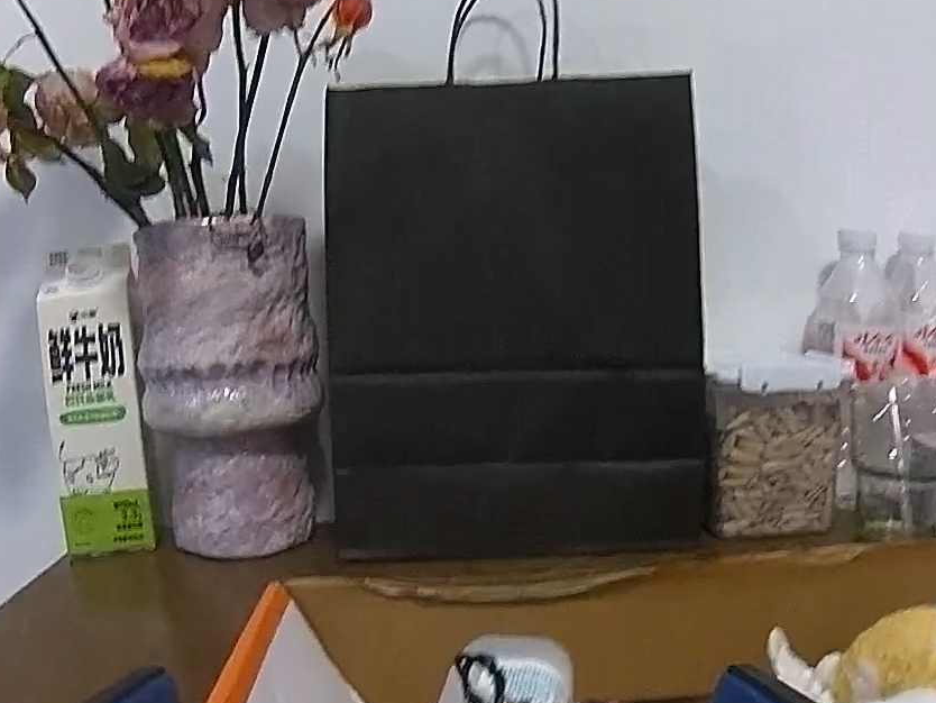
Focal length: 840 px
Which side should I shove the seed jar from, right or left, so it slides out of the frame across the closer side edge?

left

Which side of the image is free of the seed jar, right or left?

left

